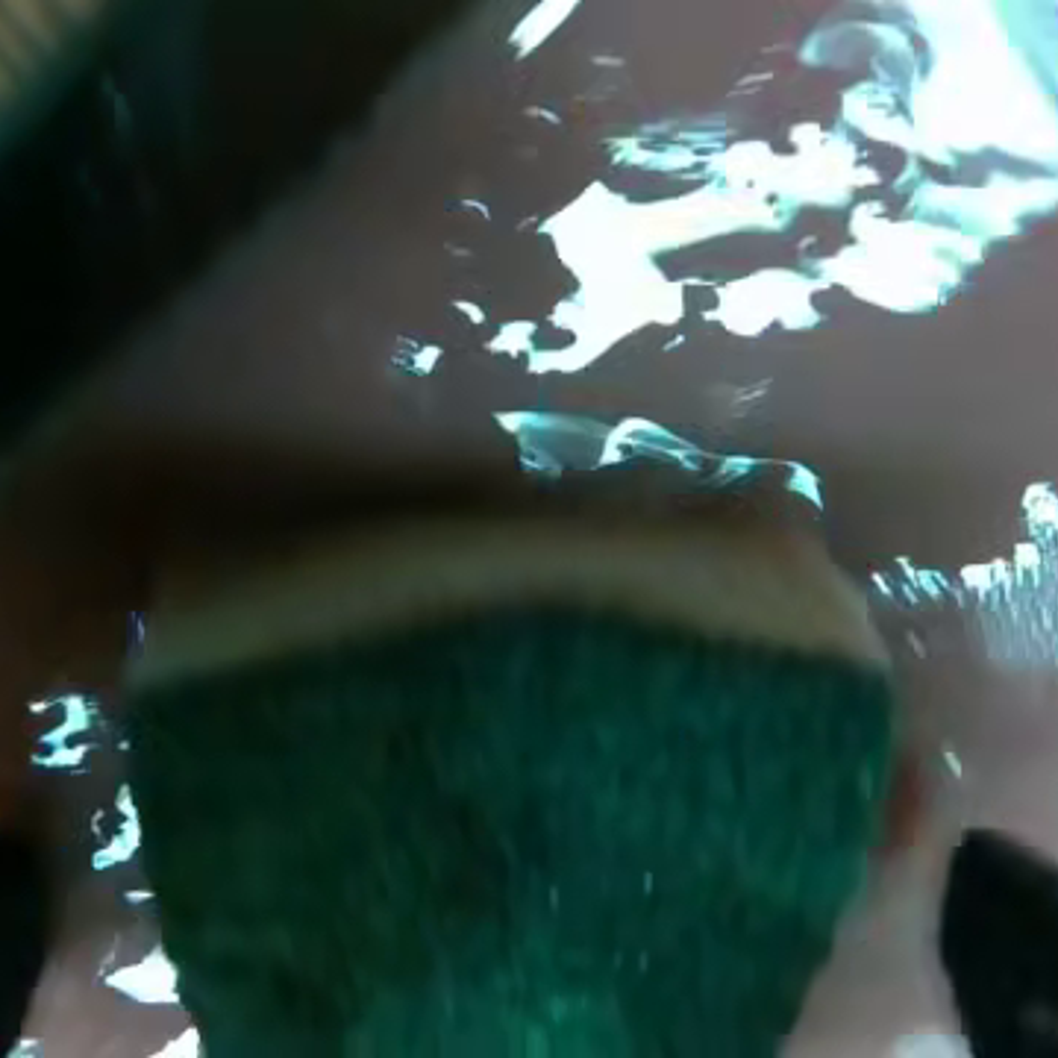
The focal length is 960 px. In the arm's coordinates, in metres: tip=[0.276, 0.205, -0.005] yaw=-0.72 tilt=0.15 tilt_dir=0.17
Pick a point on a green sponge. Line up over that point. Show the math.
Green sponge: at (512, 818)
Spot straight below the gripper: (485, 869)
Error right in the image ≈ 0.000 m
Error up in the image ≈ 0.018 m
Image right, in the arm's axes = (cos(yaw), sin(yaw)) = (cos(-0.72), sin(-0.72)) = (0.752, -0.659)
Image up, in the arm's axes = (-sin(yaw), cos(yaw)) = (0.659, 0.752)
Move = error right × image right + error up × image up = 0.000 × (0.752, -0.659) + 0.018 × (0.659, 0.752) = (0.012, 0.014) m
New position = tip + move = (0.276, 0.205) + (0.012, 0.014) = (0.288, 0.219) m
Distance to move = √(0.012² + 0.014²) = 0.018 m
Lined up before moving (within 0.02 m)? 0.018 < 0.02, so yes
